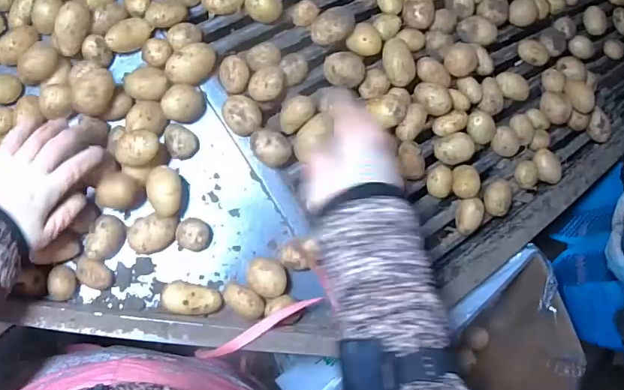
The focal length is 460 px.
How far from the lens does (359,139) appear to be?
0.40 meters

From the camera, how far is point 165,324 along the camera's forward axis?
1.442 feet

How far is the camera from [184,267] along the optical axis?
498mm

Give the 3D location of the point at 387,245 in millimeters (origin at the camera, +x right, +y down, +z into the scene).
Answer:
(60, 39, 365)

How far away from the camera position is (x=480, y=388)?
735mm

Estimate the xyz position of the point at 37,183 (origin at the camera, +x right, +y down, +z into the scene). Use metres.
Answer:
(-0.243, -0.020, 0.362)

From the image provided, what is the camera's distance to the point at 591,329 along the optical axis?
0.75 meters

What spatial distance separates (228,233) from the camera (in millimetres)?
520

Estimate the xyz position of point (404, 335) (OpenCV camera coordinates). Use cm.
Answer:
(7.2, 10.6, 33.9)

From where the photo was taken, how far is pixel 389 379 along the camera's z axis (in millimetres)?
320

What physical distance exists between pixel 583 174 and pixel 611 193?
0.14 meters

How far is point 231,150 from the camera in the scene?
1.738 ft

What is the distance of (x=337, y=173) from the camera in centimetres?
40.0
